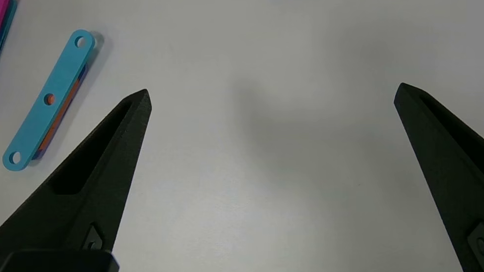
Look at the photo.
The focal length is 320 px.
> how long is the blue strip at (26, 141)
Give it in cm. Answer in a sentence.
In the real world, the longest dimension of the blue strip at (26, 141) is about 11.8 centimetres.
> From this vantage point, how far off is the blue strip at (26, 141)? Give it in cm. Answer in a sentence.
In this image, the depth of the blue strip at (26, 141) is roughly 23.8 centimetres.
